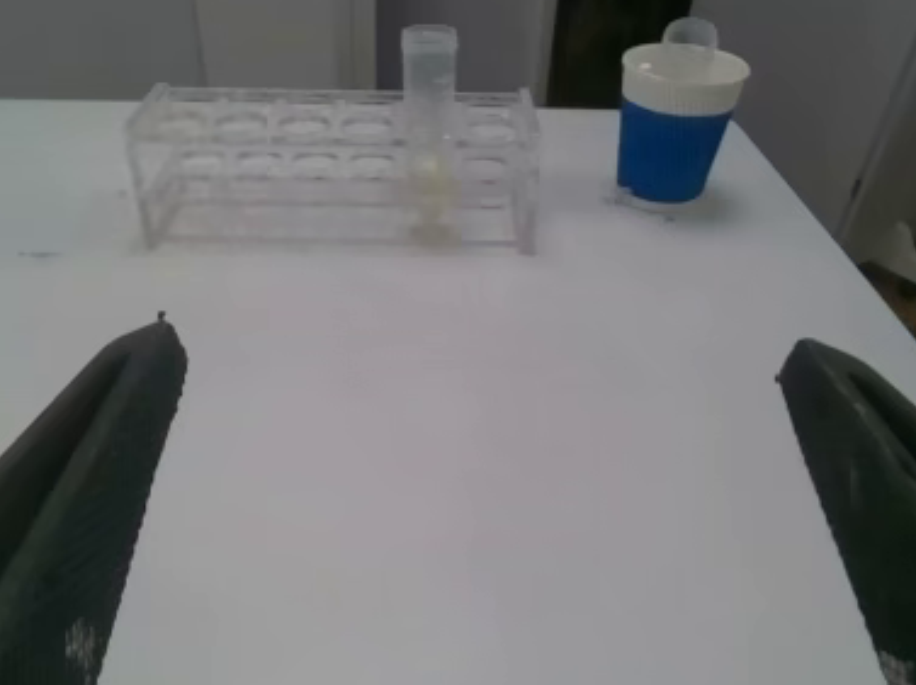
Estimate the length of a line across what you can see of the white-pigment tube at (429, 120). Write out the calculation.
Real size ≈ 12.4 cm
Opposite edges: (428, 25), (432, 243)
Size in pixels = √((432 − 428)² + (243 − 25)²) = 218 px
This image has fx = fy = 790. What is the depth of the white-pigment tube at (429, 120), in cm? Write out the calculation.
Distance = focal length × real size / size in pixels = 790 × 12.4 / 218 = 44.9 cm
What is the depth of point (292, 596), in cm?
29.2
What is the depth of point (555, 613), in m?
0.287
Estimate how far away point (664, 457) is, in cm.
34.8
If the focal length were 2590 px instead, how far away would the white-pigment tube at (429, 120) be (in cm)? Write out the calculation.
Distance = focal length × real size / size in pixels = 2590 × 12.4 / 218 = 147.3 cm
